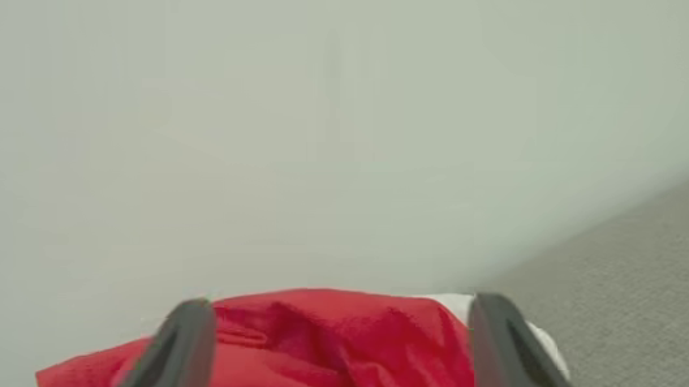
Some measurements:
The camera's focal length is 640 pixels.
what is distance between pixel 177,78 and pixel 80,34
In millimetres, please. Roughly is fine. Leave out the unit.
48
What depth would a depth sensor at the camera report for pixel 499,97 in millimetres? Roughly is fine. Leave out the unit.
421
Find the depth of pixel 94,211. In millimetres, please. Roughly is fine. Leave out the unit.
315
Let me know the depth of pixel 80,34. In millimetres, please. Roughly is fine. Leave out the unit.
286
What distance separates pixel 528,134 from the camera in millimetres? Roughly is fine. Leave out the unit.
447
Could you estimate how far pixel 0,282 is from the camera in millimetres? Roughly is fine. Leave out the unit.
302
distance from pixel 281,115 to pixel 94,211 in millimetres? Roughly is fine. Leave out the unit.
108
